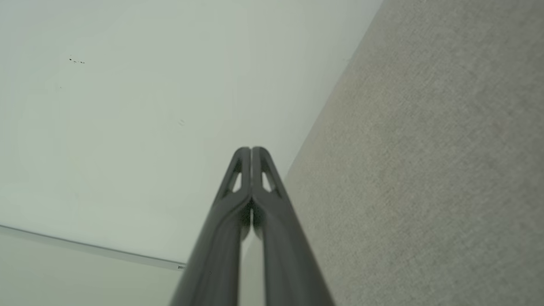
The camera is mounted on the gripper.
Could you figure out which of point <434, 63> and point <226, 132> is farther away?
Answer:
Point <226, 132>
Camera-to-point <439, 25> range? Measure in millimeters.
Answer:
228mm
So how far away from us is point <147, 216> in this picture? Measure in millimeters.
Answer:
929mm
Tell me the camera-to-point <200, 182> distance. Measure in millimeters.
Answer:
832mm
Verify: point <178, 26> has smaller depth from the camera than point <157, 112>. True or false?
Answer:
True
